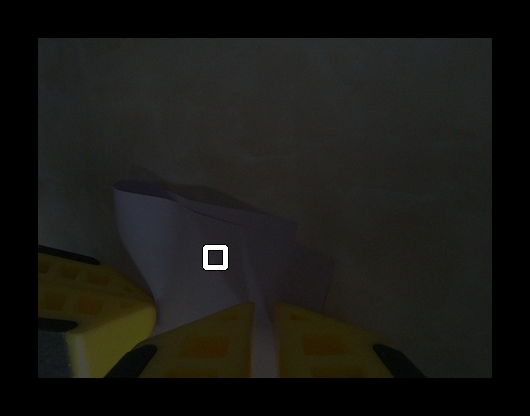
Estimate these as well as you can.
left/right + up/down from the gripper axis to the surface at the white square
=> About 1.9cm to the left and 1.1cm up.
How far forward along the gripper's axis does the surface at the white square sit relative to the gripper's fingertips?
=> I'd say 1.8cm.
